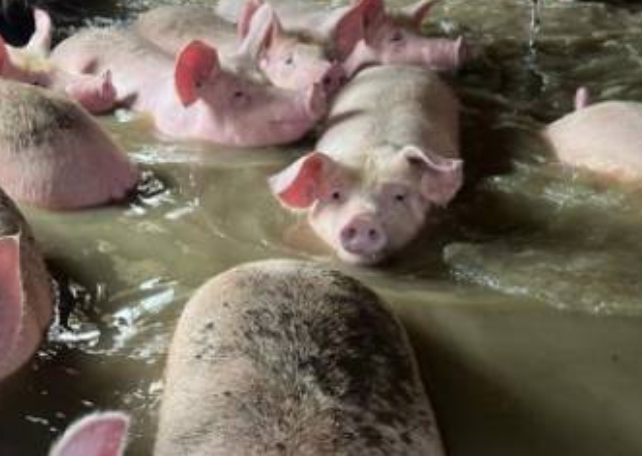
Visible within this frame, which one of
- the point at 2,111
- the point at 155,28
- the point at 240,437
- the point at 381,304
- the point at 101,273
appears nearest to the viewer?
the point at 240,437

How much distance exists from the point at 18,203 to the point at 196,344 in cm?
176

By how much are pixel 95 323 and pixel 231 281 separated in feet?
1.88

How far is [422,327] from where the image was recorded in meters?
3.41

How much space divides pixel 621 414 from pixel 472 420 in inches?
14.5

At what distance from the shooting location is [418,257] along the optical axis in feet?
13.1

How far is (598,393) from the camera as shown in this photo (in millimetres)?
3048

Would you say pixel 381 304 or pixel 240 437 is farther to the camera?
pixel 381 304

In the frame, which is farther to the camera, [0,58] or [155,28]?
[155,28]

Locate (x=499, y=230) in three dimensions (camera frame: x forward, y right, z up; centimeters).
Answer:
(416, 63, -1)

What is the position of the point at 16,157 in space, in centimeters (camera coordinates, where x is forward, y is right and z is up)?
(433, -115, 27)

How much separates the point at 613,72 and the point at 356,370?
12.8ft

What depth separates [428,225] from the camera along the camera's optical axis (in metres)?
4.21

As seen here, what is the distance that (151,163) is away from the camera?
494cm

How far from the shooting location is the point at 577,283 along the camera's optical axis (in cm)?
365

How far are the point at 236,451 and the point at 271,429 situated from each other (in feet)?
0.34

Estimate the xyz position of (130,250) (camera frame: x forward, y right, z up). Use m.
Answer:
(3.99, -0.66, -0.08)

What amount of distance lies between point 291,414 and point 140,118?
11.0 feet

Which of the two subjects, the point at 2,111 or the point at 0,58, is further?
the point at 0,58

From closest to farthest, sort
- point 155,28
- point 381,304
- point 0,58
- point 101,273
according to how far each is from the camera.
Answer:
point 381,304 < point 101,273 < point 0,58 < point 155,28

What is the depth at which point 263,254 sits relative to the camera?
157 inches

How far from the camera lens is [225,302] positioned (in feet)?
9.82

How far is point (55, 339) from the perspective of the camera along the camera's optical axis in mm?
3394
